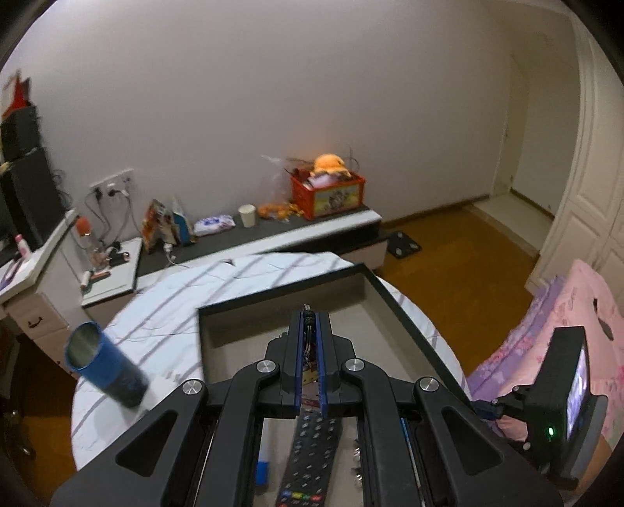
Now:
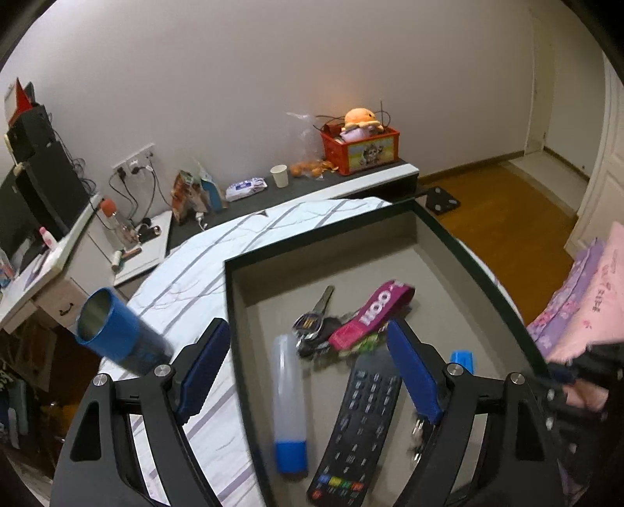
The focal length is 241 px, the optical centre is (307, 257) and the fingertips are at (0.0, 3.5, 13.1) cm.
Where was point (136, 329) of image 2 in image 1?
[120, 362]
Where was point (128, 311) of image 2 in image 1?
[112, 344]
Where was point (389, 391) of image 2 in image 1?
[333, 422]
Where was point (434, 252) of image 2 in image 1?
[379, 309]
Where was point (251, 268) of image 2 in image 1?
[219, 315]
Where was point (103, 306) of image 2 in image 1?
[91, 338]
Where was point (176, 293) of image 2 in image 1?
[151, 329]
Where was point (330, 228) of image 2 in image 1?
[288, 287]
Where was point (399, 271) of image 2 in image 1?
[347, 324]
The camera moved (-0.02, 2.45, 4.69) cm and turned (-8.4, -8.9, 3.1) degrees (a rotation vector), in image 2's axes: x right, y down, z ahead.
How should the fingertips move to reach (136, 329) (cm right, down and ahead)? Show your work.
Same point in image 1: (120, 362)
Lens distortion: too large to triangulate
Depth ≈ 19.2 cm
Right of the camera ≈ -17.3 cm
Down from the camera ≈ 7.4 cm
From the fingertips = (right, down, depth) - fingertips = (-17.3, 7.4, 19.2) - (0.0, 3.5, 13.1) = (-17.3, 3.9, 6.1) cm
Between the fingers? no
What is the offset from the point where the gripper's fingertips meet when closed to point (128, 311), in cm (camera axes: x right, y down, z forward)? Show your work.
Same point in image 1: (112, 344)
Lens distortion: too large to triangulate
Depth ≈ 19.1 cm
Right of the camera ≈ -18.2 cm
Down from the camera ≈ 5.6 cm
From the fingertips = (right, down, depth) - fingertips = (-18.2, 5.6, 19.1) - (0.0, 3.5, 13.1) = (-18.2, 2.1, 6.0) cm
Between the fingers? no
